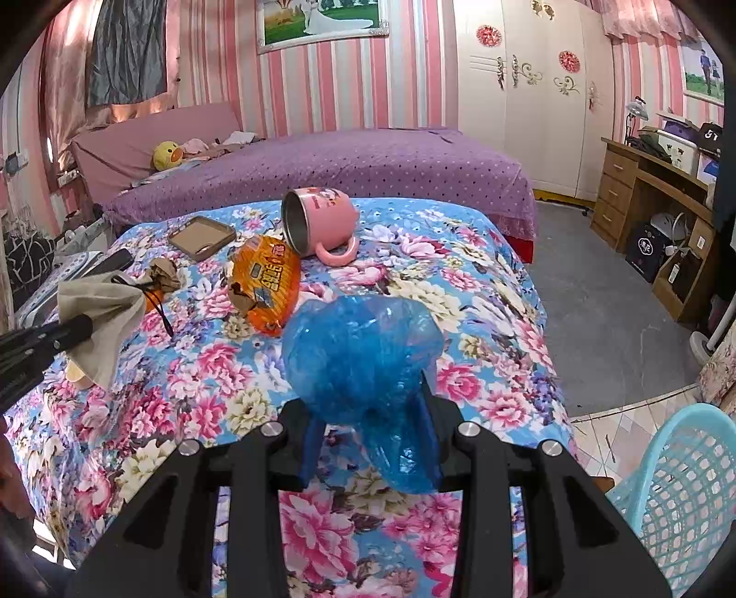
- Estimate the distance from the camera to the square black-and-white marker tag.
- Not in this picture.
- Which of these two is further from the camera: the point at (158, 425), the pink mug?
- The pink mug.
- Point to the crumpled blue plastic bag, then give the depth in m.
- (364, 364), 0.090 m
- Point to an orange snack wrapper.
- (269, 281)
